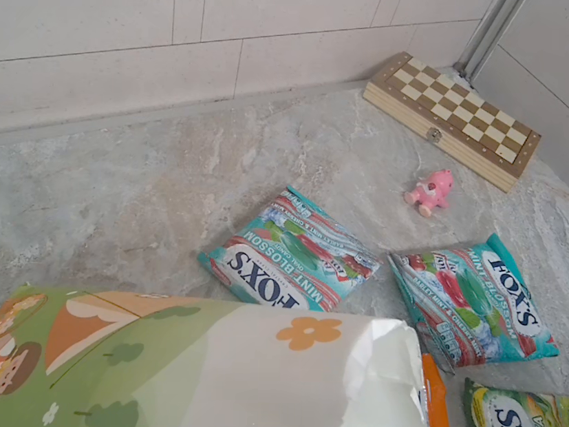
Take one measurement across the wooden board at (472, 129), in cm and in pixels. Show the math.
Physical size ≈ 24.2 cm
Opposite edges: (381, 69), (525, 165)
Size in pixels = √((525 - 381)² + (165 - 69)²) = 173 px
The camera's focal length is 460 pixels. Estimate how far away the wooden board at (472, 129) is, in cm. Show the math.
Distance from the camera = focal length × physical size / size in pixels = 460 × 24.2 / 173 = 64.3 cm
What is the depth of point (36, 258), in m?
0.439
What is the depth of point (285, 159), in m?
0.588
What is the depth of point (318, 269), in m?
0.478
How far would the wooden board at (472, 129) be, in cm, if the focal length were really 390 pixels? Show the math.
Distance from the camera = focal length × physical size / size in pixels = 390 × 24.2 / 173 = 54.6 cm
